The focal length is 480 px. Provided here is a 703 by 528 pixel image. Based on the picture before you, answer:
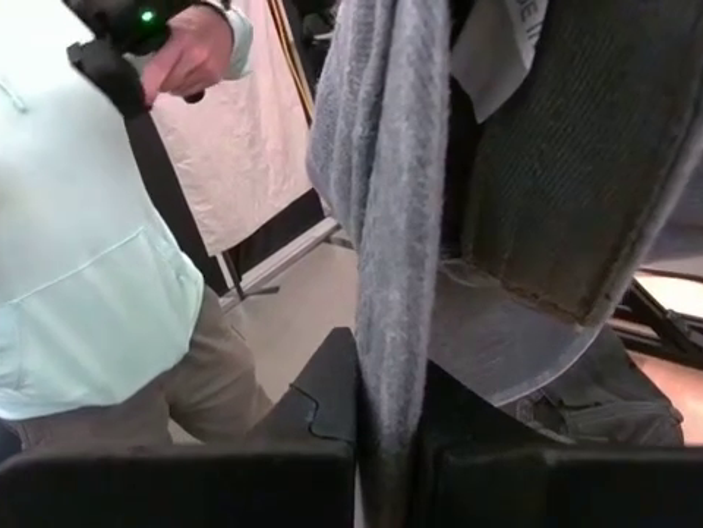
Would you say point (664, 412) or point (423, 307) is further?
point (664, 412)

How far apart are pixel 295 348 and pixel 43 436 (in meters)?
1.44

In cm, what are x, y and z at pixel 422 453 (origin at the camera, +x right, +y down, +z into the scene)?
(1.0, 2.6, 6.5)

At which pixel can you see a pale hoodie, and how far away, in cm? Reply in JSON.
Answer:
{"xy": [63, 250], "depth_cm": 54.1}

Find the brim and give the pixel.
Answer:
(503, 345)

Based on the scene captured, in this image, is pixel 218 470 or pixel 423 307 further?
pixel 423 307

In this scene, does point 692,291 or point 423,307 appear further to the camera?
point 692,291

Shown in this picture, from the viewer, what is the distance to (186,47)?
1.418 feet

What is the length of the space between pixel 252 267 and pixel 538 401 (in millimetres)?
2125

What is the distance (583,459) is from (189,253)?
7.710 feet

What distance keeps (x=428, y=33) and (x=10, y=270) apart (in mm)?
601

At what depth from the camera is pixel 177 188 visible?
2.14 meters

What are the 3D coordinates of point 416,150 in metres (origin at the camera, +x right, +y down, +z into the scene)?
(0.009, -0.016, 0.067)

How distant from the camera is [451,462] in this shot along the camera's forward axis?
0.06 metres

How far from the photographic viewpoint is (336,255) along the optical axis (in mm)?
2642

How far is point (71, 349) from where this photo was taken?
0.59 m

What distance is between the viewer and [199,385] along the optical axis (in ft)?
2.71

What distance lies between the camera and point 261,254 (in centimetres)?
257.6

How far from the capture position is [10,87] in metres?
0.47
